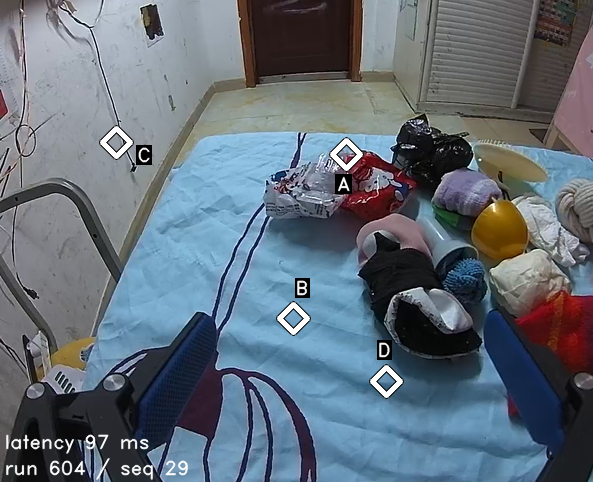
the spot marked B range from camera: 19 centimetres
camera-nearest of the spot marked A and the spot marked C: the spot marked A
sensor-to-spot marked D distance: 16 centimetres
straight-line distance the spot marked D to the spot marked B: 7 centimetres
